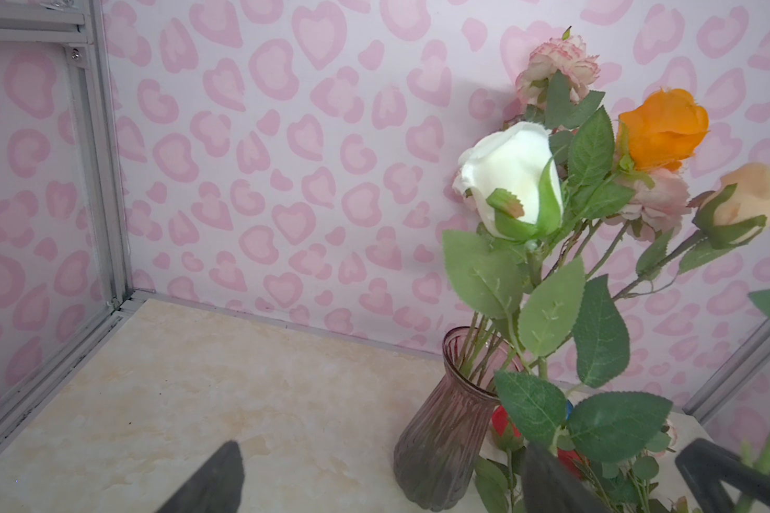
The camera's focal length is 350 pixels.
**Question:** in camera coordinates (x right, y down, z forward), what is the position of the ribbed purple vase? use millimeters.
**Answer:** [74, 191, 407]

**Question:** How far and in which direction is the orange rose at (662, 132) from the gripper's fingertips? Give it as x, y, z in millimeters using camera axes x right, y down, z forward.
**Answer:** [231, -149, 190]

